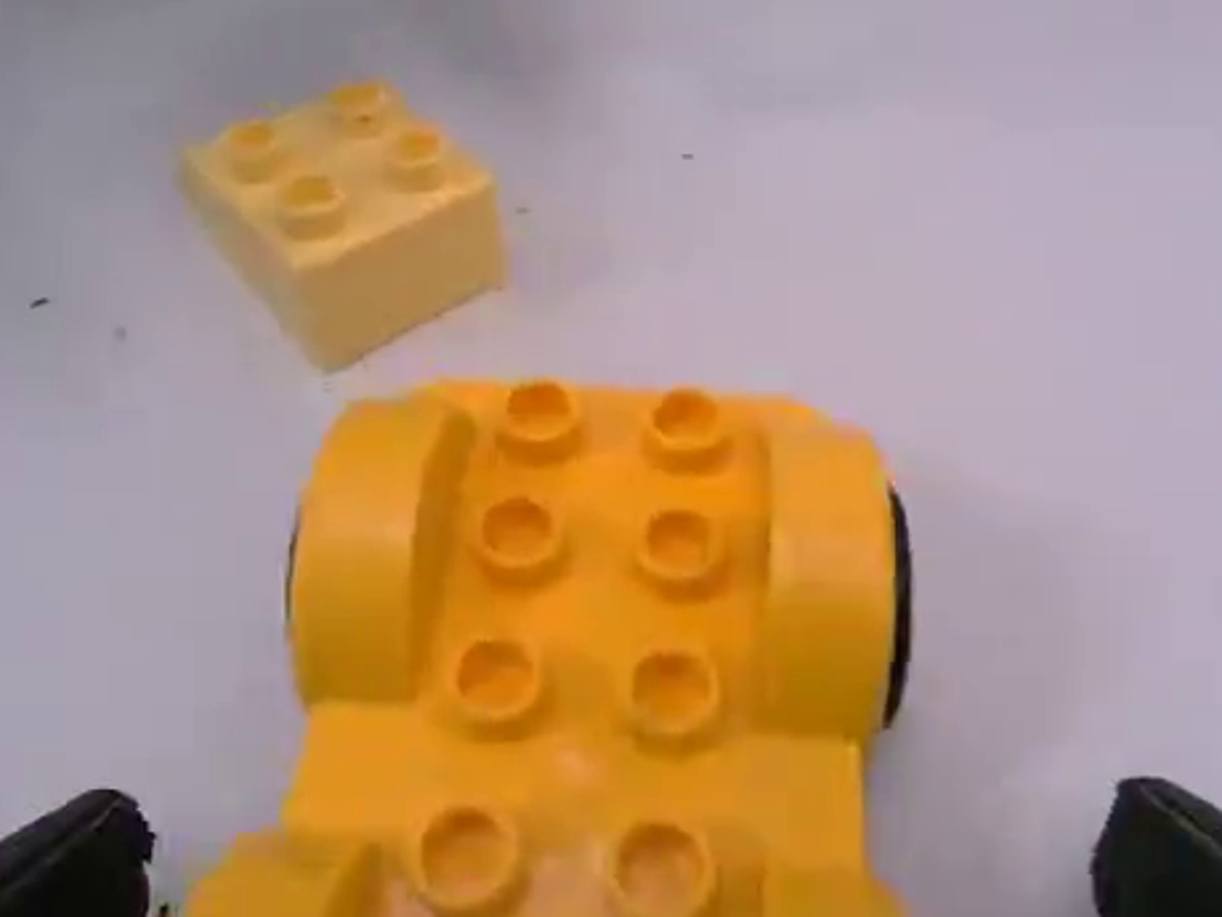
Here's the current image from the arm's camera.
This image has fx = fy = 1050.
### how wide the pale block is?
about 3.8 cm

